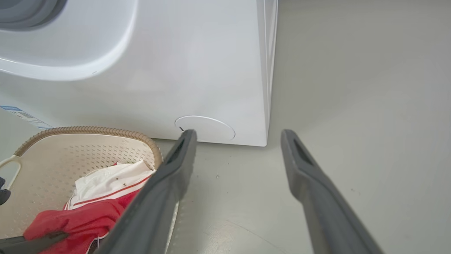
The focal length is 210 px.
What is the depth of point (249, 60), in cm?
23.6
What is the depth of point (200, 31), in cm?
21.1
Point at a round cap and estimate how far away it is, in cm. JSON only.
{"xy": [205, 127], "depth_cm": 39.4}
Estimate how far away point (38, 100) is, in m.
0.40
